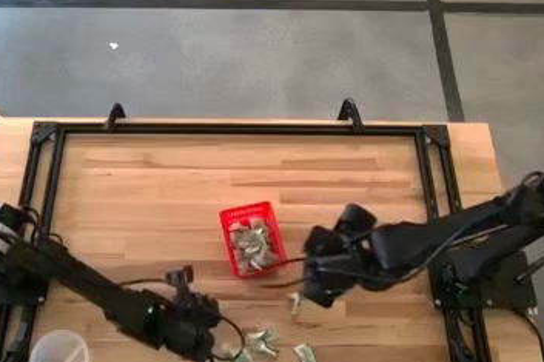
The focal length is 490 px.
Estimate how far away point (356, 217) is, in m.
0.863
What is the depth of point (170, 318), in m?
0.819
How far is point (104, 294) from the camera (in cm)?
73.8
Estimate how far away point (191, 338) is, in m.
0.792
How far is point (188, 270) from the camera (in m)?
0.933
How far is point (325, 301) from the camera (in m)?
0.861
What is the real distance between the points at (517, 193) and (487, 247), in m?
0.224
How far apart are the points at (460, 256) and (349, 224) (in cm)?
23.4
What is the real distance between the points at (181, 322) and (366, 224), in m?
0.366
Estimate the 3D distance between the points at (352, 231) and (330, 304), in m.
0.134
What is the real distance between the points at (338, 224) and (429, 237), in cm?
21.5
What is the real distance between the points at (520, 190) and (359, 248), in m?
0.228
